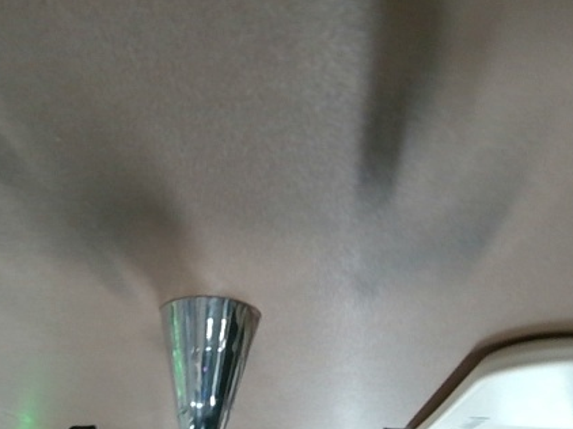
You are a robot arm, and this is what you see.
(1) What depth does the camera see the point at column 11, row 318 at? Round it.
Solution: 21 centimeters
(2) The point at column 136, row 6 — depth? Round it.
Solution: 9 centimeters
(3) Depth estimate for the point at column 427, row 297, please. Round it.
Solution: 19 centimeters
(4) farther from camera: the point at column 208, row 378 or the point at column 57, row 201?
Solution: the point at column 208, row 378
